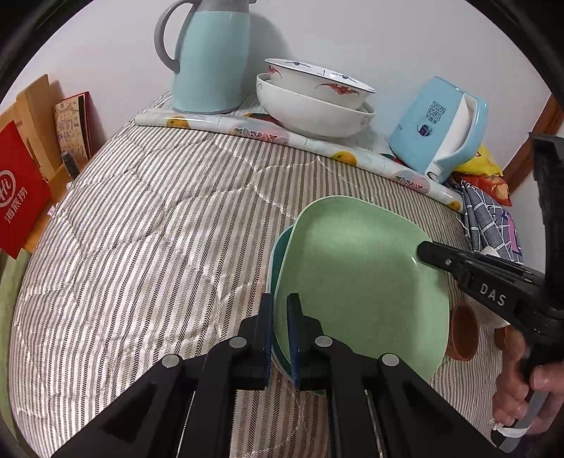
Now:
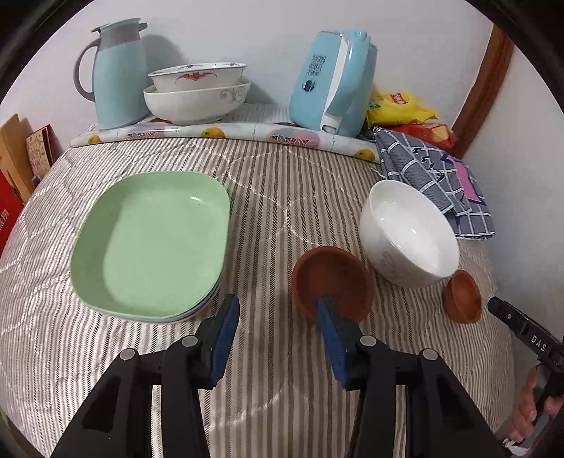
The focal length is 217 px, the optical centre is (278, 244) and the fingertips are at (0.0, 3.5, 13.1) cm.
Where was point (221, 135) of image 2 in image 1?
[352, 163]
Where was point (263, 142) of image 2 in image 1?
[386, 179]
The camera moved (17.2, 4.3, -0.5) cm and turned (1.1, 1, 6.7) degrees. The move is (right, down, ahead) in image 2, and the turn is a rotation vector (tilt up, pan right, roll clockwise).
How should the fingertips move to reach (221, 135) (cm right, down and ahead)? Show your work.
Same point in image 1: (352, 163)
Lens distortion: too large to triangulate
Estimated depth ≈ 28.9 cm
Right of the camera ≈ -8.6 cm
Down from the camera ≈ -16.4 cm
From the fingertips = (right, down, depth) - fingertips = (-8.6, -16.4, 28.9) - (0.0, 3.5, 13.1) = (-8.6, -19.9, 15.8) cm
Between the fingers? no
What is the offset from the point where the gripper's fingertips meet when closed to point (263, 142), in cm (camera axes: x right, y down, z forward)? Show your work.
Same point in image 1: (386, 179)
Lens distortion: too large to triangulate
Estimated depth ≈ 30.8 cm
Right of the camera ≈ -2.3 cm
Down from the camera ≈ -15.8 cm
From the fingertips = (right, down, depth) - fingertips = (-2.3, -15.8, 30.8) - (0.0, 3.5, 13.1) = (-2.3, -19.3, 17.7) cm
Between the fingers? no
